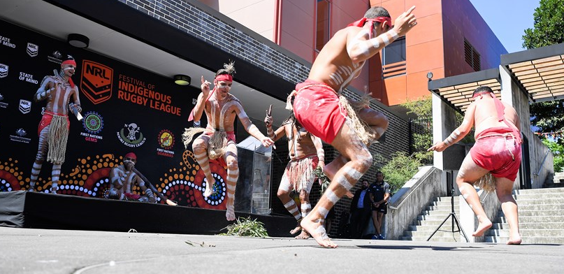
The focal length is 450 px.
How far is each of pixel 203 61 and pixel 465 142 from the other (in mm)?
11979

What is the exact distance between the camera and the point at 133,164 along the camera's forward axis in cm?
952

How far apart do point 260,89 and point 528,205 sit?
724 cm

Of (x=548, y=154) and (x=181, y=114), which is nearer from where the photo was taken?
(x=181, y=114)

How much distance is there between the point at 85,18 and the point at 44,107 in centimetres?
202

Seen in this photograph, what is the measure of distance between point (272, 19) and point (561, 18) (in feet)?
60.8

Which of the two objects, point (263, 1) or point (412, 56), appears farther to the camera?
point (412, 56)

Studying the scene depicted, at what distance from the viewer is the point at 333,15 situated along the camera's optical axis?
59.8 feet

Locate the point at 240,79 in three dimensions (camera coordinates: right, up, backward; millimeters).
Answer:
(-941, 1295, -10159)

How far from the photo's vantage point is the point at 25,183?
26.9 feet

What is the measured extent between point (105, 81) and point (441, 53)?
46.5ft

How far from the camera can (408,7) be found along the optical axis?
797 inches

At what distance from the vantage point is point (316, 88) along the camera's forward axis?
3.66 metres

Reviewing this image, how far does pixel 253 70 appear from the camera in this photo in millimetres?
10703

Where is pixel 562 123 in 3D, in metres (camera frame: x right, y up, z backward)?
(15.90, 0.77, -25.48)

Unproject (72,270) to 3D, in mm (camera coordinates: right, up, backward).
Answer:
(-660, -422, -1431)

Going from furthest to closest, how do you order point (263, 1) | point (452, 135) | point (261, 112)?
point (263, 1)
point (261, 112)
point (452, 135)

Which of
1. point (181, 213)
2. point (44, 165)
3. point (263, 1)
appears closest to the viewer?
point (181, 213)

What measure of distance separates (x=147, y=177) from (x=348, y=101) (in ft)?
23.9

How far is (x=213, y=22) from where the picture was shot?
10144mm

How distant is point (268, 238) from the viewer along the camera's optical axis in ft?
19.5

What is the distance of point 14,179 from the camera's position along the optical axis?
803 cm
